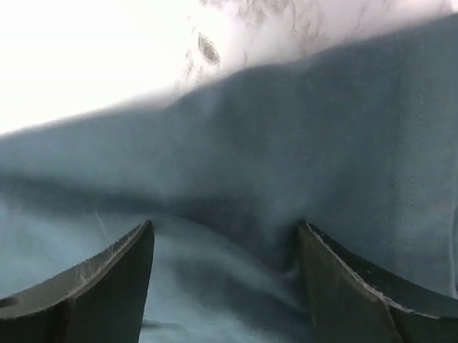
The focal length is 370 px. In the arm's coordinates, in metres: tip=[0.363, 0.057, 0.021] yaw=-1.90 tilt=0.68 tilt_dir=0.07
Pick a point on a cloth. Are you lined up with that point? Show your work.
Cloth: at (353, 144)
Where the gripper would land if lowered vertically: (231, 225)
Gap right in the picture ~ 0.047 m
Gap up in the picture ~ 0.036 m
Picture right, in the arm's axes = (cos(yaw), sin(yaw)) = (cos(-1.90), sin(-1.90)) = (-0.323, -0.946)
Picture up, in the arm's axes = (-sin(yaw), cos(yaw)) = (0.946, -0.323)
Move = gap right * picture right + gap up * picture up = 0.047 * (-0.323, -0.946) + 0.036 * (0.946, -0.323) = (0.019, -0.056) m
Target = tip + move = (0.363, 0.057) + (0.019, -0.056) = (0.382, 0.001) m
Length of the move = sqrt(0.019**2 + (-0.056)**2) = 0.059 m
Lined up (within 0.02 m)? 0.059 >= 0.02, so no
